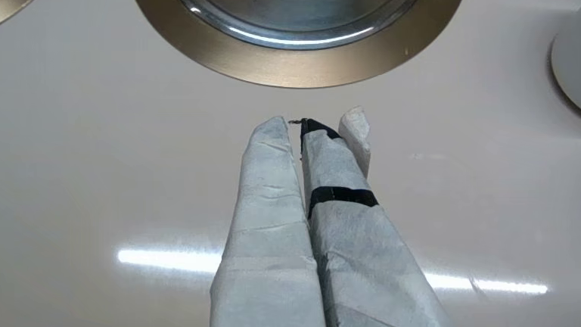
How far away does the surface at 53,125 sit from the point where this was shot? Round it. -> Around 34cm
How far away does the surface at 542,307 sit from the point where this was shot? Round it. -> Around 32cm
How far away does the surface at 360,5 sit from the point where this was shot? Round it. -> Around 39cm
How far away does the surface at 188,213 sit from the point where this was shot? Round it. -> Around 32cm
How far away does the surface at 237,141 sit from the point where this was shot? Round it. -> Around 35cm
